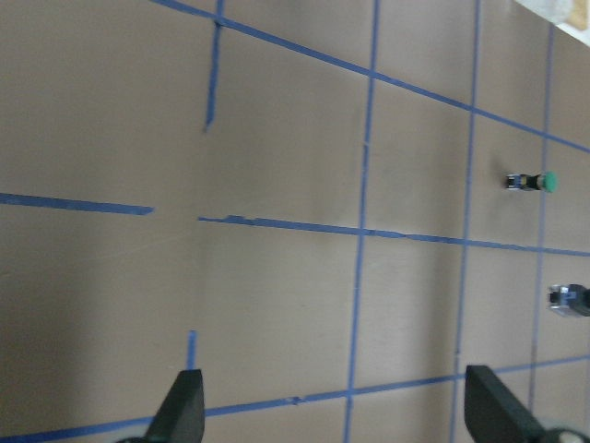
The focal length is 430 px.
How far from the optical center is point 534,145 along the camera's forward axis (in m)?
0.866

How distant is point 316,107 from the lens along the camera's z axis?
23.37 inches

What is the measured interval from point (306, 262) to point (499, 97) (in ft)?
1.666

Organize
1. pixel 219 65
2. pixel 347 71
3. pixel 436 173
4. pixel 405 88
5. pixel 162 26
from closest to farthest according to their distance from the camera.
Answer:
pixel 162 26 → pixel 219 65 → pixel 347 71 → pixel 405 88 → pixel 436 173

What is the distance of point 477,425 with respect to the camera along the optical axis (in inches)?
5.35

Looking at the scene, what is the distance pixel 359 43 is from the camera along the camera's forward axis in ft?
2.054

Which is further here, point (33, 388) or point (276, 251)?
point (276, 251)

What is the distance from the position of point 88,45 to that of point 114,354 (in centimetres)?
33.2

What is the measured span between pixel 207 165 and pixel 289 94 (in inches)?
5.92

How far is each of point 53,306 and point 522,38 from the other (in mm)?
910

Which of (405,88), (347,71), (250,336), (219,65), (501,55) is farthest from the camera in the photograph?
(501,55)

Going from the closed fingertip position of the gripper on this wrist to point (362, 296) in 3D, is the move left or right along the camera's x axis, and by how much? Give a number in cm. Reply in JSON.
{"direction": "right", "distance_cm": 8.7}

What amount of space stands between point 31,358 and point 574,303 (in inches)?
24.74

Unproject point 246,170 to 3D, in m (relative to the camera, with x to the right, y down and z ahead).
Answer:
(-0.065, -0.067, 0.543)

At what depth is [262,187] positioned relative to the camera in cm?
55.6

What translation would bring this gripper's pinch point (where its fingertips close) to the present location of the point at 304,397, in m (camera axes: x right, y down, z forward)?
(-0.003, 0.188, 0.444)

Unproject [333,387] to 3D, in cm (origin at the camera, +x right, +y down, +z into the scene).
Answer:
(5.2, 24.1, 62.9)

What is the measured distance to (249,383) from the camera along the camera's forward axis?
559 mm

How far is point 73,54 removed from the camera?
439mm

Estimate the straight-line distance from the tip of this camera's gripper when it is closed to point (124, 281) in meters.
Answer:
0.375

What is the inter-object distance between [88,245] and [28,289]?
70 millimetres

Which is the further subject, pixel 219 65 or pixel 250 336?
pixel 250 336

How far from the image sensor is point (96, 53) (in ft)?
1.476

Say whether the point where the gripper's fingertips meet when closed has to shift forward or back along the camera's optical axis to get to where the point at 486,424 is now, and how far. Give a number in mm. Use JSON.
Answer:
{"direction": "back", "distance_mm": 32}

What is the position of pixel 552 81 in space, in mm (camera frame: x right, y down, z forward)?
(532, -296, 890)

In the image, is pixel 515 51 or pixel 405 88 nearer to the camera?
pixel 405 88

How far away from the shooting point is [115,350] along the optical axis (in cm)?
47.2
